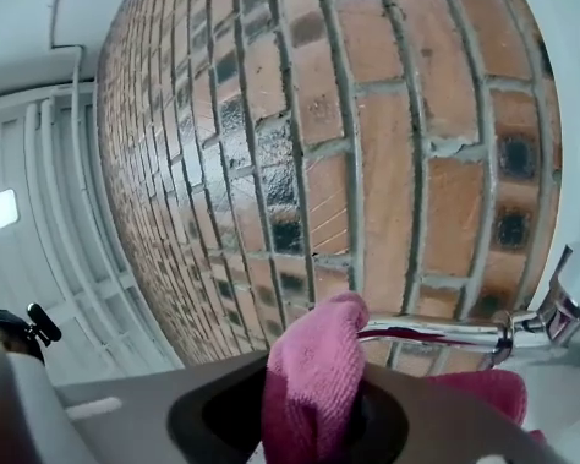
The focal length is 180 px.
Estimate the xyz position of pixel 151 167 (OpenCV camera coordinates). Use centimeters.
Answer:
(-34.1, -17.1, 39.6)

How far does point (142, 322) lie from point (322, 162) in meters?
1.633

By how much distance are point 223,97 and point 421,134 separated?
24.4 centimetres

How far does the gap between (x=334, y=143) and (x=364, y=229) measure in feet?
0.292

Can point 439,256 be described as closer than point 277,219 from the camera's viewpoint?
Yes

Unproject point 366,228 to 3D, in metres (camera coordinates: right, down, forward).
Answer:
(0.076, -0.005, 0.178)

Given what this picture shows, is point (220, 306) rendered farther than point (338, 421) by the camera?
Yes

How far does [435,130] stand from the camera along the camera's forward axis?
124mm

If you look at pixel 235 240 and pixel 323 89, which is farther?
pixel 235 240

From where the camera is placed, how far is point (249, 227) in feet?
0.874

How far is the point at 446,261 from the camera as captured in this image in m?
0.142

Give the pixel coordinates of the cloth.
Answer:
(316, 397)

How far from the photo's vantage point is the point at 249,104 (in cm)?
21.0

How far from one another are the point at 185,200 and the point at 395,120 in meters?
0.361

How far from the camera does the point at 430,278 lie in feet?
0.502

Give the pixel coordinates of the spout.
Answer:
(437, 332)

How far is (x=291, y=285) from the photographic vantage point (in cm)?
25.3

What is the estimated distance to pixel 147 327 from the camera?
1.107 m

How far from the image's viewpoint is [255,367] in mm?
73
